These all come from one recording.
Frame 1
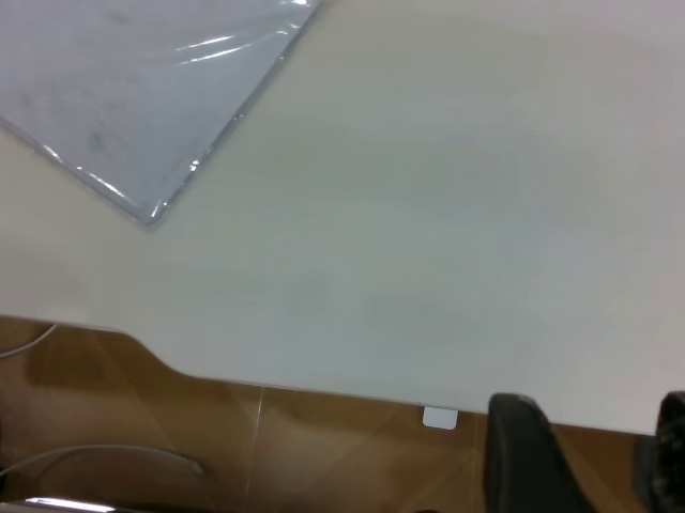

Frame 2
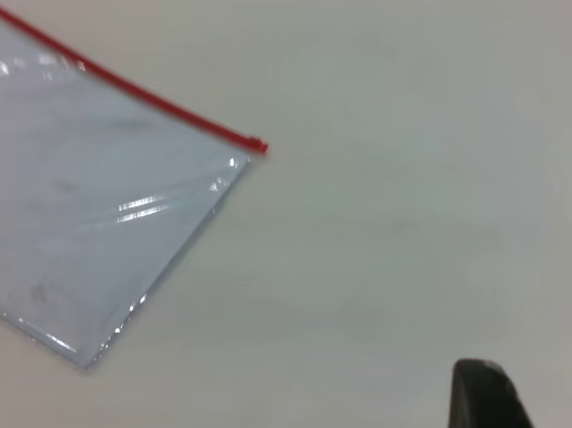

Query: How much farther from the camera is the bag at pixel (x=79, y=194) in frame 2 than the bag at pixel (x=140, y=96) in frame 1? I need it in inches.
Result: 3.2 in
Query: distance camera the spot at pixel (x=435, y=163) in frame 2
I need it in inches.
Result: 21.1 in
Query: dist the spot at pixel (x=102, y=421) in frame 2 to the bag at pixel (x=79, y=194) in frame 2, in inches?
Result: 7.1 in
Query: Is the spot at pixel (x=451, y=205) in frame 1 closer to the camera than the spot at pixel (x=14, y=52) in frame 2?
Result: yep
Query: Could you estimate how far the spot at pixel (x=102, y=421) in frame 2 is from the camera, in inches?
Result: 17.2 in
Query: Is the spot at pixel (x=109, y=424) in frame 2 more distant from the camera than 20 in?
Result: nope
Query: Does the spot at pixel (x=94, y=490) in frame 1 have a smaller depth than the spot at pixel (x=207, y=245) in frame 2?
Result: nope
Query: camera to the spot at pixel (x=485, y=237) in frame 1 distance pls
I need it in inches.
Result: 16.6 in
